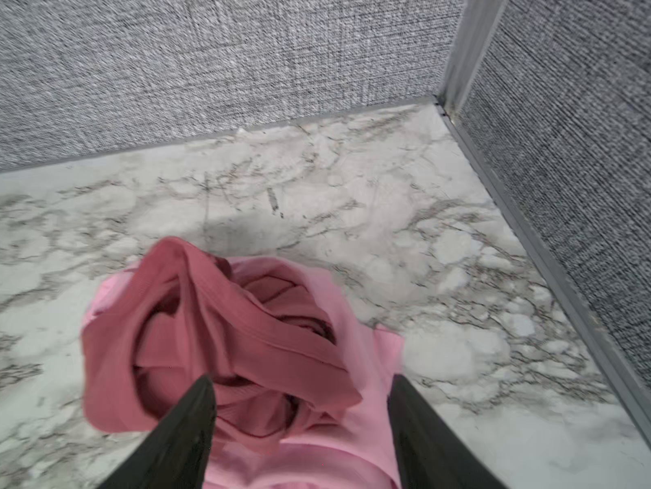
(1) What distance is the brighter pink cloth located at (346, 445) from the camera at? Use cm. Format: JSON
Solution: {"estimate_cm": 20.3}
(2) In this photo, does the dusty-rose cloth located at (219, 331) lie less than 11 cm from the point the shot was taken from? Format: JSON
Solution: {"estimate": false}
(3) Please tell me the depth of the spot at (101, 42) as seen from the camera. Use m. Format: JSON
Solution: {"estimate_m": 0.347}
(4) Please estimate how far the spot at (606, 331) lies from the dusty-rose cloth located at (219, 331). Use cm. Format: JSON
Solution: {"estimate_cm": 42.5}
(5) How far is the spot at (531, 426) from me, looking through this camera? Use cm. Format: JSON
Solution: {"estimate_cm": 25.8}
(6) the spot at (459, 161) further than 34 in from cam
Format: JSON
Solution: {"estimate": false}
